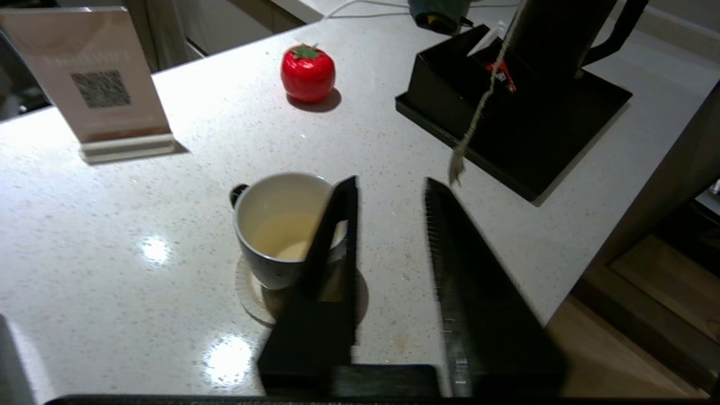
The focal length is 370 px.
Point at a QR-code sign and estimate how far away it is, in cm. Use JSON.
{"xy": [101, 86], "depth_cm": 38.0}
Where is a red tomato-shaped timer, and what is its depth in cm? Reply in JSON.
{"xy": [308, 65], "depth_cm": 48.5}
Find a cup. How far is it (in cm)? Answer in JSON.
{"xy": [278, 206], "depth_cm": 32.8}
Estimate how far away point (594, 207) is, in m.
0.466
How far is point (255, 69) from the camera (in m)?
0.565
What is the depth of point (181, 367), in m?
0.303
